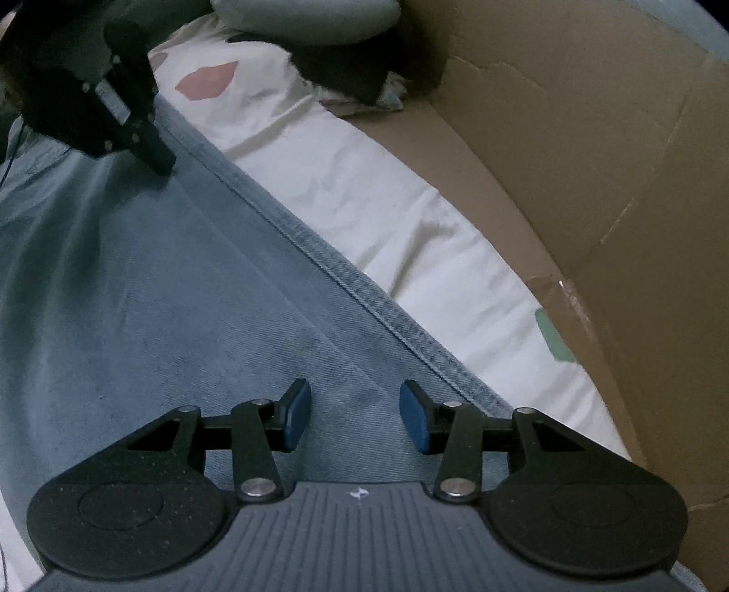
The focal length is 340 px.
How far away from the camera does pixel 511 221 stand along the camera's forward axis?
266 millimetres

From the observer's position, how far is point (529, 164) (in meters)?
0.250

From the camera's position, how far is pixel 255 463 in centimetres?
6.4

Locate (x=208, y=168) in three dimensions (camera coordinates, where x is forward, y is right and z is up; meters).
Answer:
(0.212, -0.112, 0.105)

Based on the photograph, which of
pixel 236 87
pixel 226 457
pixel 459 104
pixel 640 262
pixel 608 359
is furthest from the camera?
pixel 459 104

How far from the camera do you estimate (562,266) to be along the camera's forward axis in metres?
0.234

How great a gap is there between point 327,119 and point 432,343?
0.776 feet

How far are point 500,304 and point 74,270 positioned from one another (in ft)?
0.917

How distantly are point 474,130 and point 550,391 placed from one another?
0.280 m

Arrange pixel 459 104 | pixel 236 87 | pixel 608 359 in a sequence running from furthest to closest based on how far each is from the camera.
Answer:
pixel 459 104 > pixel 236 87 > pixel 608 359

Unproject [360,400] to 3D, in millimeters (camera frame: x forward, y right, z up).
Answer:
(149, -1, -39)

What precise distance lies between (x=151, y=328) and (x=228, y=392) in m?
0.057

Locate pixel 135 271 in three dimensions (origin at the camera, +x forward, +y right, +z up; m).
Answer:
(0.167, -0.135, 0.025)

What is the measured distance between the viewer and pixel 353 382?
15.3 cm

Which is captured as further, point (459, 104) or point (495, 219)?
point (459, 104)

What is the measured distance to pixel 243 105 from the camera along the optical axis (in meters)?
0.261

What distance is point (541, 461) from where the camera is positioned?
61mm

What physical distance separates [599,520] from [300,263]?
0.568 feet

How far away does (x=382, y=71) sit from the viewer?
32.6 cm

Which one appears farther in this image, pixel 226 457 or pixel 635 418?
pixel 635 418

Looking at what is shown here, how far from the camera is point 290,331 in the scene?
162mm

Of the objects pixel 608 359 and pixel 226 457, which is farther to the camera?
pixel 608 359

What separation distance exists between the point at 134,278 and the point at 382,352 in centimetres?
14.8
